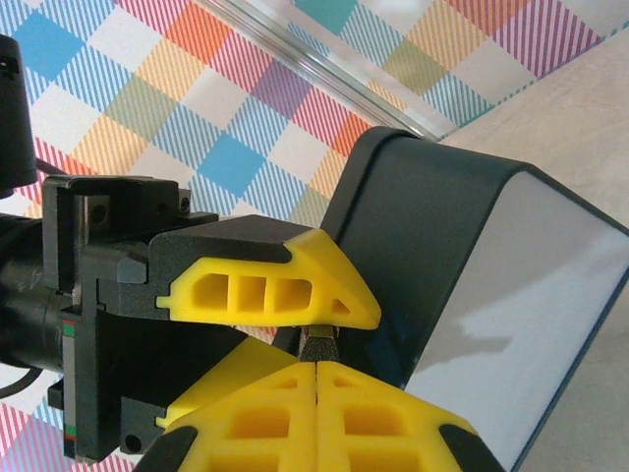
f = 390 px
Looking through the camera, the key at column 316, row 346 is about 4.1 inches away.
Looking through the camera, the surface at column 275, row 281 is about 4.4 inches away.
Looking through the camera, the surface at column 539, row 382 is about 6.3 inches away.
